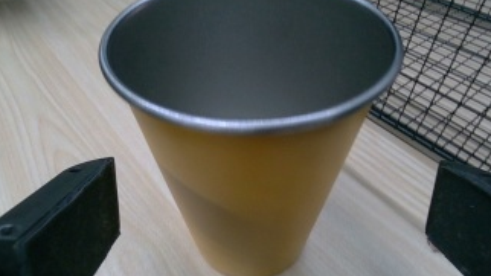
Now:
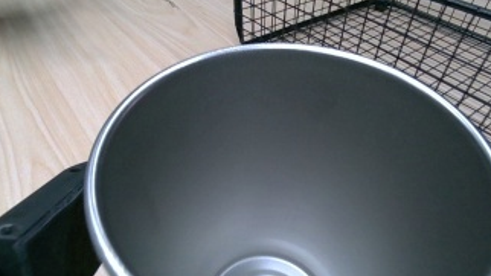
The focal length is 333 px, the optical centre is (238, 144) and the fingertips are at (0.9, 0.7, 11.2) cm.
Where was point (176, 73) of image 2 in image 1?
out of view
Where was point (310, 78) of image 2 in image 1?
[272, 1]
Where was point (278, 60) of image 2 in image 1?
out of view
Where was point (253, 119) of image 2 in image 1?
[228, 41]
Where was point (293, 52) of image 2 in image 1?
out of view
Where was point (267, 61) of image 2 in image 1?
out of view
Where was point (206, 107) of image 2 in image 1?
[188, 29]
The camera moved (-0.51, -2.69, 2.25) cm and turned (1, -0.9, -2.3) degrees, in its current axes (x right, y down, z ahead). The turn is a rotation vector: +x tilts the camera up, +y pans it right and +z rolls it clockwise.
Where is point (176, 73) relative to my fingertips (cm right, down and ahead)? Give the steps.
Same point in image 1: out of view, so can't triangulate
Depth ≈ 7.8 cm
Right of the camera = (x - centre x) · depth / focal length = (176 - 238) · 7.8 / 333 = -1.5 cm
Down from the camera = (y - centre y) · depth / focal length = (73 - 144) · 7.8 / 333 = -1.7 cm
Offset = (right, down, depth) - fingertips = (-1.5, -1.7, 7.8) - (0.9, 0.7, 11.2) = (-2.4, -2.4, -3.4) cm
Would closing now pinch that exact spot? no
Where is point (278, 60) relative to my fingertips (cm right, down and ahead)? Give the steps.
Same point in image 1: out of view, so can't triangulate
Depth ≈ 8.7 cm
Right of the camera = (x - centre x) · depth / focal length = (278 - 238) · 8.7 / 333 = 1.0 cm
Down from the camera = (y - centre y) · depth / focal length = (60 - 144) · 8.7 / 333 = -2.2 cm
Offset = (right, down, depth) - fingertips = (1.0, -2.2, 8.7) - (0.9, 0.7, 11.2) = (0.1, -2.9, -2.5) cm
Would closing now pinch that exact spot? no
